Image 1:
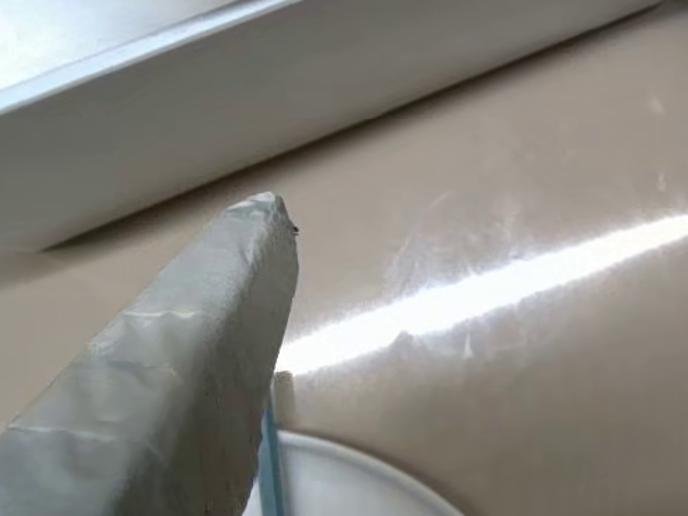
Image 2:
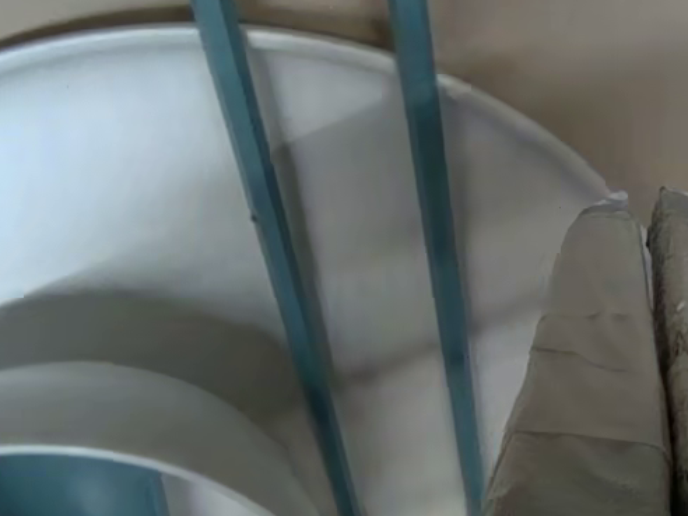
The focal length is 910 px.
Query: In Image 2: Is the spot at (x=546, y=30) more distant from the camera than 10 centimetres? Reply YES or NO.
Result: YES.
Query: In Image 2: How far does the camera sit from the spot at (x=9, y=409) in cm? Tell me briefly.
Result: Around 18.4 centimetres.
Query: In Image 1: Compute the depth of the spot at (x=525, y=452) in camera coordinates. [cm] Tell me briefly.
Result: Maybe 32.0 centimetres.
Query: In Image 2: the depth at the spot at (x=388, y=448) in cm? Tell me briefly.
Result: Looks like 24.3 centimetres.
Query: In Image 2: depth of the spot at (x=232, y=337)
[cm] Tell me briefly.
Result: 22.6 centimetres.
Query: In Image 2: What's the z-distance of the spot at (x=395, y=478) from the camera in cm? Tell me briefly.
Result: Roughly 24.9 centimetres.
